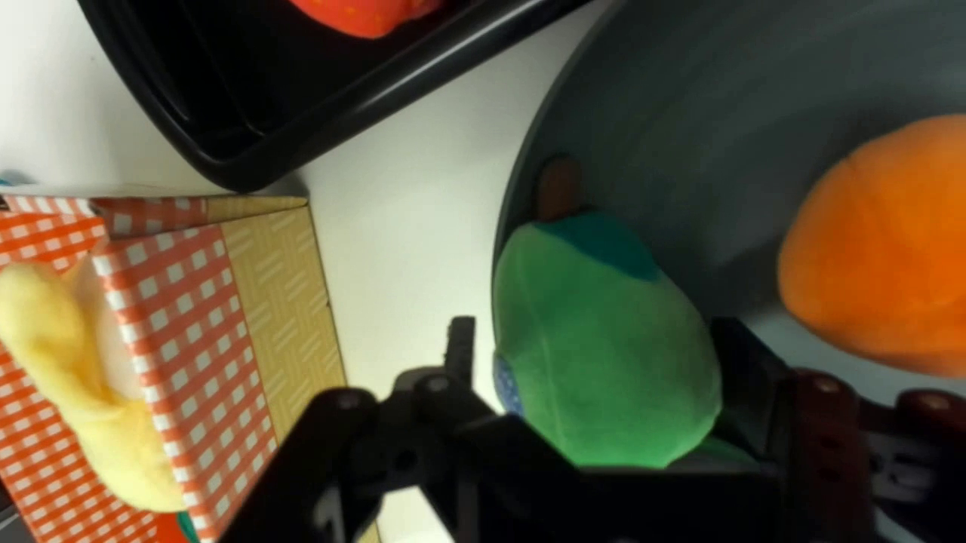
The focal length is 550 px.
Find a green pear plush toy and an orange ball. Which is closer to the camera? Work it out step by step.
Green pear plush toy: at (604, 340), depth: about 13.6 cm
Orange ball: at (890, 248), depth: about 10.7 cm
Comparison: 10.7 < 13.6
Closer to the camera: orange ball
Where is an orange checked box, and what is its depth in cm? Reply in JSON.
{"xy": [189, 361], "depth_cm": 17.9}
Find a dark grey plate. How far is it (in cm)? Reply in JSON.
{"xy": [678, 98], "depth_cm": 13.8}
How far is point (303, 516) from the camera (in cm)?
8.4
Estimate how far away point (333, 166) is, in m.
0.232
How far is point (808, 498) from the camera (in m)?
0.079
